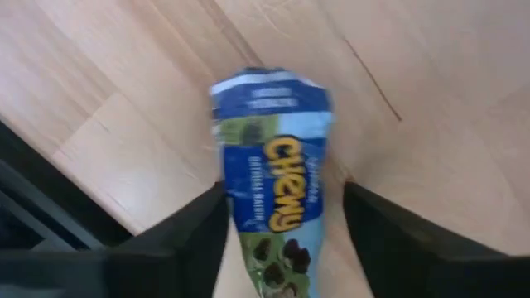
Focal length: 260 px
### Shift needed to aim at the blue bar at x=273, y=165, excluding any forward motion?
1) 0.7 cm to the left, 2.3 cm down
2) 0.7 cm to the left, 2.3 cm up
2

### What's the z-distance of the blue bar at x=273, y=165 from the camera?
1) 1.8 cm
2) 17.0 cm
3) 3.8 cm
4) 8.0 cm
4

